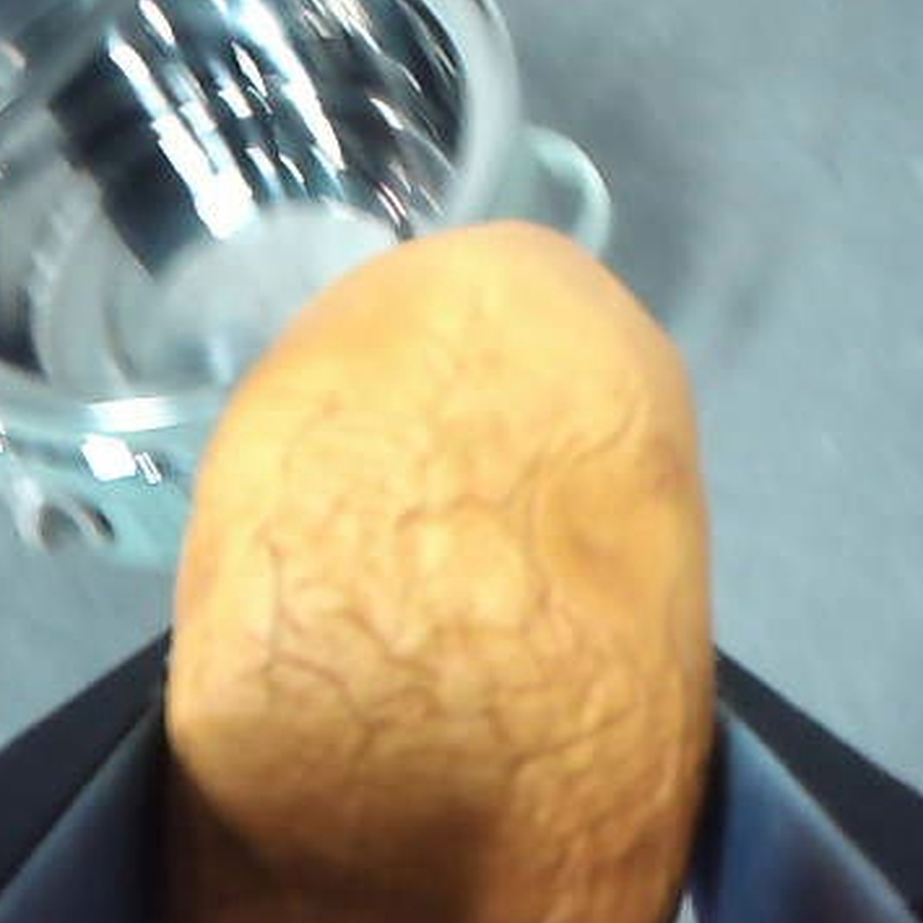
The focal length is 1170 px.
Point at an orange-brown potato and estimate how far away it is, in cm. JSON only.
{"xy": [440, 692], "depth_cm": 8.7}
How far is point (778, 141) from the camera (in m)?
0.529
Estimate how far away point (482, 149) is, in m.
0.384
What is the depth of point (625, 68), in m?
0.567
